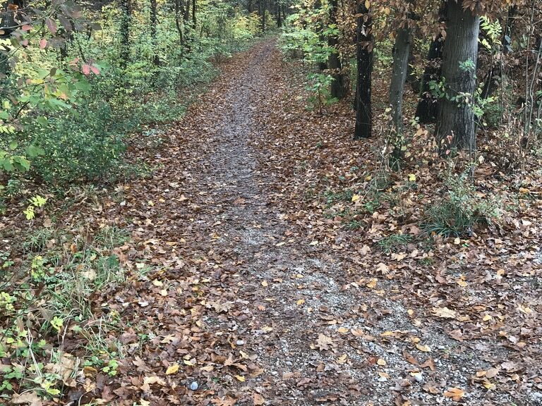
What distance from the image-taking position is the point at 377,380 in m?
3.81

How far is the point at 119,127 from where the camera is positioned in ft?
29.5

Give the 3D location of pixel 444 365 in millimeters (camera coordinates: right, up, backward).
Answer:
(1718, -1606, -3922)

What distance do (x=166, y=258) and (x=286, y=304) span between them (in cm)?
208

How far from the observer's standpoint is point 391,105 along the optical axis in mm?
7617

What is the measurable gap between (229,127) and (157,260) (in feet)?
27.4

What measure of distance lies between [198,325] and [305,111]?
10.3 metres

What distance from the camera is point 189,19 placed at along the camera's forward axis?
24.6 meters

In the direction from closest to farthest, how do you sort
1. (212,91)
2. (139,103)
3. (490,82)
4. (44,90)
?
(44,90)
(490,82)
(139,103)
(212,91)

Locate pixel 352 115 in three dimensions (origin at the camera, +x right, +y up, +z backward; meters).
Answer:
(2.40, 2.59, -11.69)

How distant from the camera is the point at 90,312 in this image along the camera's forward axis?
4.45 m

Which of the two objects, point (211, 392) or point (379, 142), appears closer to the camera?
point (211, 392)

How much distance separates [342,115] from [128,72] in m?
6.56

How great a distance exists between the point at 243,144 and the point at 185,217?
475 centimetres

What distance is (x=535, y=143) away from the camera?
25.6ft

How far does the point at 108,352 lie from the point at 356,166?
19.9 feet

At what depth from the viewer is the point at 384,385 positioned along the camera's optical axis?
3.75 metres

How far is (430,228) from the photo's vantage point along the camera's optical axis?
6.02 metres

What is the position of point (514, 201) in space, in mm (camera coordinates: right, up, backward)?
(3896, 28, -6348)

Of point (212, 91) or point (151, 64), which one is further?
point (212, 91)

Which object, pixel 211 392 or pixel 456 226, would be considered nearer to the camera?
pixel 211 392

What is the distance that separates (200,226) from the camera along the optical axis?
23.7ft

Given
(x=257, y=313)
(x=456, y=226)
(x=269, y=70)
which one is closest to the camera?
(x=257, y=313)
